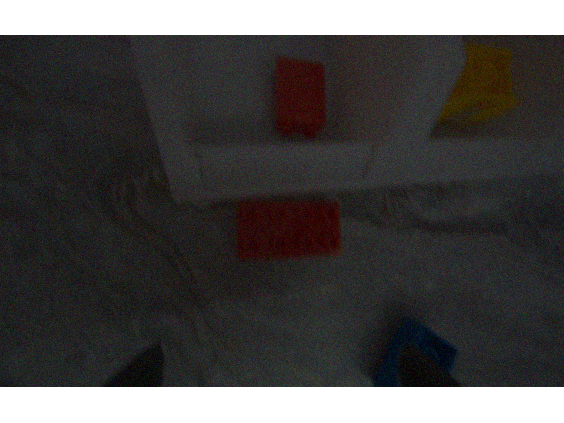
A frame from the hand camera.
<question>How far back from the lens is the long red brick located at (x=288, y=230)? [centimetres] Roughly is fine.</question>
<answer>The long red brick located at (x=288, y=230) has a depth from the camera of 14 centimetres.</answer>
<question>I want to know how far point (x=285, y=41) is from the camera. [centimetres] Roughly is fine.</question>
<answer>Along the camera's viewing axis, point (x=285, y=41) is 18 centimetres out.</answer>
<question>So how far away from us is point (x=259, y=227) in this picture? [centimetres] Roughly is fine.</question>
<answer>The z-distance from the camera to point (x=259, y=227) is 14 centimetres.</answer>
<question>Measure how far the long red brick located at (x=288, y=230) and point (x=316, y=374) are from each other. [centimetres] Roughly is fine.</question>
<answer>The 3D distance between the long red brick located at (x=288, y=230) and point (x=316, y=374) comes to 9 centimetres.</answer>
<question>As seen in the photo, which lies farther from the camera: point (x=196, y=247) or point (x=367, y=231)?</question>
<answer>Of the two, point (x=196, y=247) and point (x=367, y=231), the farther is point (x=367, y=231).</answer>
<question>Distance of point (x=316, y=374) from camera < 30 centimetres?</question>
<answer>yes</answer>
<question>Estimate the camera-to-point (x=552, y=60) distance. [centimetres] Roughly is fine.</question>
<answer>From the viewpoint of this photo, point (x=552, y=60) is 15 centimetres away.</answer>
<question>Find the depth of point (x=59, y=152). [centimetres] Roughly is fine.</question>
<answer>Seen from the camera, point (x=59, y=152) lies at a depth of 14 centimetres.</answer>
